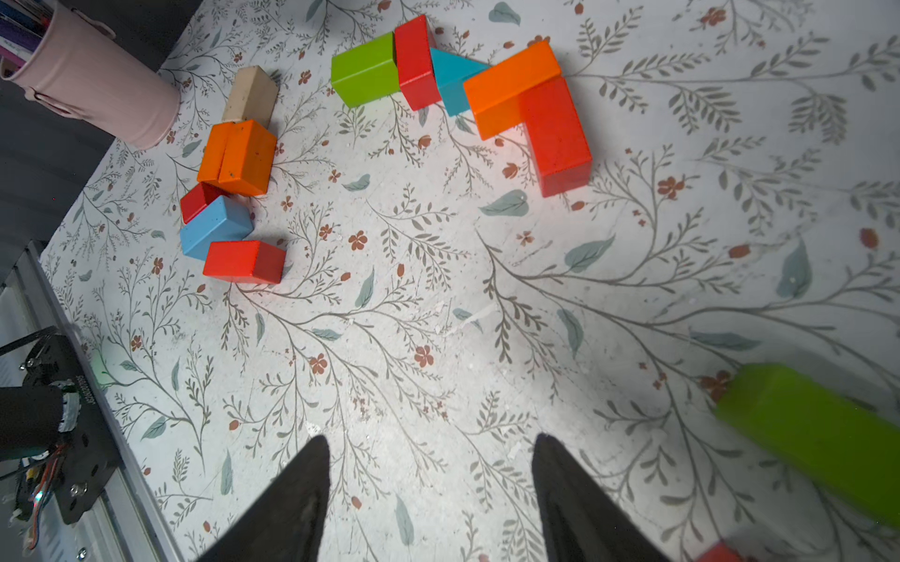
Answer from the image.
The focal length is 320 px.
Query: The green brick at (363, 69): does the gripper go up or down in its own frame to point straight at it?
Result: Up.
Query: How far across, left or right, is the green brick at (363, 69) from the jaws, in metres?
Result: Left by 0.062m.
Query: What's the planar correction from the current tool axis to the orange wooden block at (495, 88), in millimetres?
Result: Right by 38mm, then up by 98mm.
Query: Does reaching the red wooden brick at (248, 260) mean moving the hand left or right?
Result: Left.
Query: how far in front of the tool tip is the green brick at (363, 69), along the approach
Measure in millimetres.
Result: 242mm.
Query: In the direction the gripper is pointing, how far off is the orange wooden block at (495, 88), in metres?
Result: 0.181m.
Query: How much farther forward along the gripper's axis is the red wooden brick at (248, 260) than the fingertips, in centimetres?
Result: 17.0cm.
